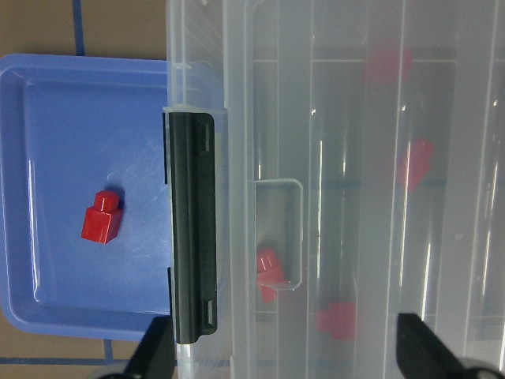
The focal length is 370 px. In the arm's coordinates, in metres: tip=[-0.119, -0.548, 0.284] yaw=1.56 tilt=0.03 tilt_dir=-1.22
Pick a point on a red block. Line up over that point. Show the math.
Red block: at (102, 217)
Where the gripper would land: (273, 210)
Offset right in the image ≈ -0.195 m
Offset up in the image ≈ -0.001 m
Image right, in the arm's axes = (cos(yaw), sin(yaw)) = (cos(1.56), sin(1.56)) = (0.011, 1.000)
Image up, in the arm's axes = (-sin(yaw), cos(yaw)) = (-1.000, 0.011)
Move = offset right × image right + offset up × image up = -0.195 × (0.011, 1.000) + (-0.001) × (-1.000, 0.011) = (-0.001, -0.195) m
New position = tip + move = (-0.119, -0.548) + (-0.001, -0.195) = (-0.120, -0.743) m
Distance to move = √((-0.001)² + (-0.195)²) = 0.195 m
Lined up already (within 0.02 m)? 0.195 ≥ 0.02, so no
